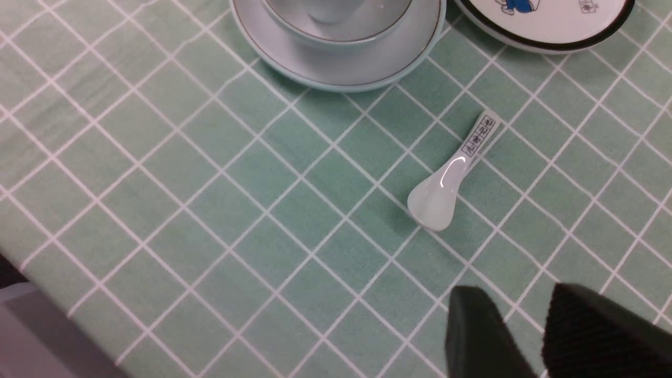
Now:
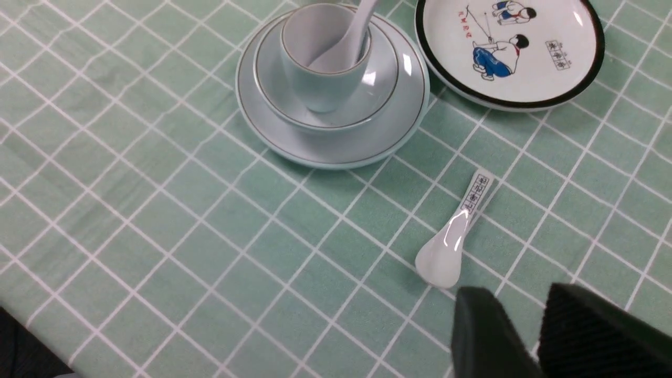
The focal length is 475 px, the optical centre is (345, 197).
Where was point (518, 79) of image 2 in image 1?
[540, 17]
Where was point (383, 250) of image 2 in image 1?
[374, 185]
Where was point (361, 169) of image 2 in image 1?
[359, 95]
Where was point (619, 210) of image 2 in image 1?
[624, 170]
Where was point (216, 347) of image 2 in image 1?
[185, 267]
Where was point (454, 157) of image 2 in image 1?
[461, 94]
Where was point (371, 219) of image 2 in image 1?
[365, 151]
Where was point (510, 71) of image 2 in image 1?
[532, 7]
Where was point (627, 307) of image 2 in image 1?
[617, 270]
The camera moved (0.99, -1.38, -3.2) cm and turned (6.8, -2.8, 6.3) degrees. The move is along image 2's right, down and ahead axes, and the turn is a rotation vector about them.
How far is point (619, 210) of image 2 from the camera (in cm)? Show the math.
Match in image 1: (624, 170)
Lens distortion: small
With the camera's turn undone = (624, 170) rotated by (-6.8, 2.8, -6.3) degrees = (653, 194)
Disparity in x = 653 - 619 = 34 px
Pixels from centre = 653 - 345 = 308 px
Depth = (focal length × move right - pixels from centre × move ahead) / disparity = (475 × 0.99 - 308 × (-3.2)) / 34 = (470.25 - (-985.6)) / 34 = 1455.85 / 34 = 42.8 cm
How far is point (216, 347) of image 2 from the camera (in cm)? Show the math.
Match in image 1: (185, 267)
Lens distortion: small
With the camera's turn undone = (185, 267) rotated by (-6.8, 2.8, -6.3) degrees = (218, 341)
Disparity in y = 341 - 347 = -6 px, too small to triangulate
Depth ≈ 37.8 cm
